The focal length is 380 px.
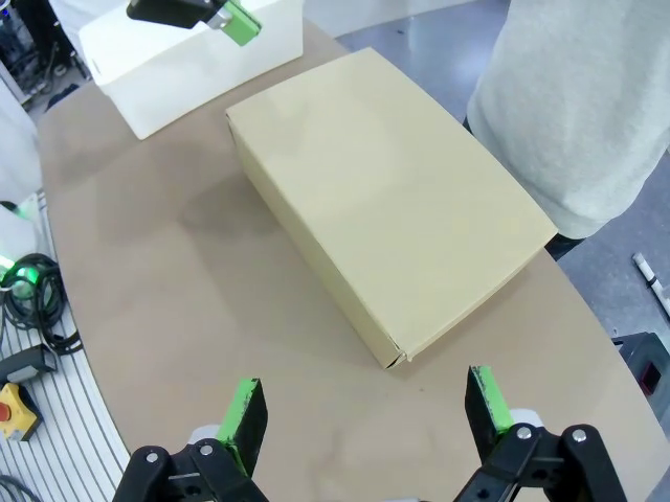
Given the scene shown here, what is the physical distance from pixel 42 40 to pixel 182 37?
2900 millimetres

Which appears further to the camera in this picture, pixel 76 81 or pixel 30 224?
pixel 76 81

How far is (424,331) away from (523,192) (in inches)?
7.48

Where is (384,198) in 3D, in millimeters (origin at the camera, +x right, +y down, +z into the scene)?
(49, -60, 364)

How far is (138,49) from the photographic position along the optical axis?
58.4 cm

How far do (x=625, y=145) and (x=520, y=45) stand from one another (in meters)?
0.203

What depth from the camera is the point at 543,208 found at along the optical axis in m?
0.574

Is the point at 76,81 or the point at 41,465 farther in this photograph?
the point at 76,81

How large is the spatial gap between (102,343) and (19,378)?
0.276m

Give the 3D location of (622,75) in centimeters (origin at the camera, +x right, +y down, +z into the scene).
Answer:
(34.0, -21.8, 31.5)

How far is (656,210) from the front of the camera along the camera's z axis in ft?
4.970

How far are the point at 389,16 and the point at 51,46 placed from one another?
8.598ft

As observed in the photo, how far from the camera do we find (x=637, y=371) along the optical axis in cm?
83.6

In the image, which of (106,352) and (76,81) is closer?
(106,352)

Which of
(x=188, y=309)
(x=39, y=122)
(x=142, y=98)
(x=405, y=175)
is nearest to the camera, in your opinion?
(x=405, y=175)

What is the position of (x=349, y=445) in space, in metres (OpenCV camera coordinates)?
(0.016, 0.205, 0.386)

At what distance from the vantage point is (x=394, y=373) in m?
0.416

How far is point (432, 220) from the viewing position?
1.165 feet

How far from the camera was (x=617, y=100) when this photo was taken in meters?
0.345

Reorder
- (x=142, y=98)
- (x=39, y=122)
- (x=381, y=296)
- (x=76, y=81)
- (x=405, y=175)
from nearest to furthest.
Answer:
(x=381, y=296)
(x=405, y=175)
(x=142, y=98)
(x=39, y=122)
(x=76, y=81)

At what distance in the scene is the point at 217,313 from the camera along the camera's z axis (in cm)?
44.5

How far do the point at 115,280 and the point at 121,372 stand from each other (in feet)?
0.419

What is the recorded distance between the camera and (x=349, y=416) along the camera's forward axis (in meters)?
0.398
